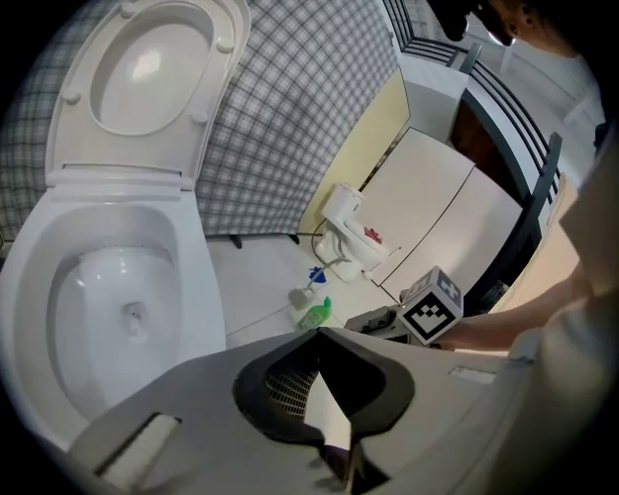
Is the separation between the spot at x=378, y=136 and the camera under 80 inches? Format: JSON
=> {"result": true}
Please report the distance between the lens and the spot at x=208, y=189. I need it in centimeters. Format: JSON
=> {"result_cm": 60.0}
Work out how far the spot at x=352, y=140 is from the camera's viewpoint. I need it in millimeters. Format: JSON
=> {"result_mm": 995}
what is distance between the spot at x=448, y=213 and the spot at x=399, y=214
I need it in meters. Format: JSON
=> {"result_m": 0.534}
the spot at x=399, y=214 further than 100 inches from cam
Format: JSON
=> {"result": false}
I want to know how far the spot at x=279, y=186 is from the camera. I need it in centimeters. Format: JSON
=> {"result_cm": 87.9}
